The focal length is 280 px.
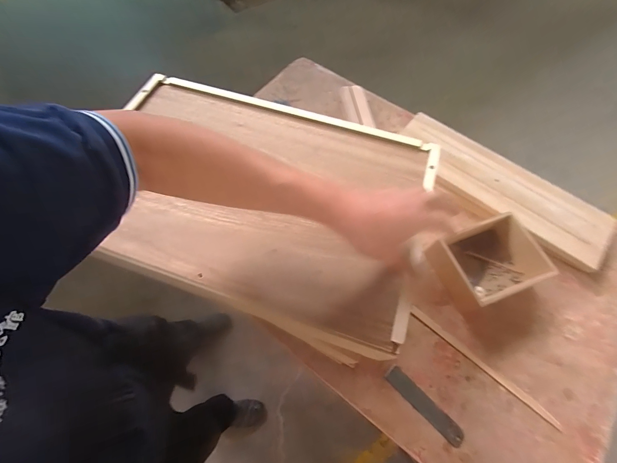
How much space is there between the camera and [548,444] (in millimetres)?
560

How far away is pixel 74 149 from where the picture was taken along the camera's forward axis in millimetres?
233

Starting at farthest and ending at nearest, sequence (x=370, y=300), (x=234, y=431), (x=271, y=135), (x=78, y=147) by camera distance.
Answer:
1. (x=234, y=431)
2. (x=271, y=135)
3. (x=370, y=300)
4. (x=78, y=147)

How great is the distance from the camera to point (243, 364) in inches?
46.82

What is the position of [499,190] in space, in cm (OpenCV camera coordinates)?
(52.0, -11.2, 77.3)

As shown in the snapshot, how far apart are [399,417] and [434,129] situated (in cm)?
75.2

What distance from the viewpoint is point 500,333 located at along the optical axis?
654 millimetres

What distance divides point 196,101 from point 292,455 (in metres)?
1.447

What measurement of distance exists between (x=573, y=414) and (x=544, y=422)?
6.6cm

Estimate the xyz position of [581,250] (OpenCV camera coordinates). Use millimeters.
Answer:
(664, 46, 691)

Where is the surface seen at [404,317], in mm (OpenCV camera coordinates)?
(126, 112, 370)

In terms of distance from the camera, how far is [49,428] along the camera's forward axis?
249 millimetres

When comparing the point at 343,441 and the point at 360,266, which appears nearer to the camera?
the point at 360,266

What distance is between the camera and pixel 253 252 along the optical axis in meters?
0.416

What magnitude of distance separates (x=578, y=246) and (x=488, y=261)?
211mm

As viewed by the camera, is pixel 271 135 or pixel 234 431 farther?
pixel 234 431

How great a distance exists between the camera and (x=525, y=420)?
579 mm

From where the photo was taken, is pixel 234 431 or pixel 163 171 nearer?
pixel 163 171

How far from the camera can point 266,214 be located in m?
0.445

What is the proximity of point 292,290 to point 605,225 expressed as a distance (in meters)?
0.833

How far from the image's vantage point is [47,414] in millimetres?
254

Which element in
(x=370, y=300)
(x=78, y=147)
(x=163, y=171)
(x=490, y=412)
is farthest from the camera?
(x=490, y=412)

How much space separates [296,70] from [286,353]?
1098 millimetres
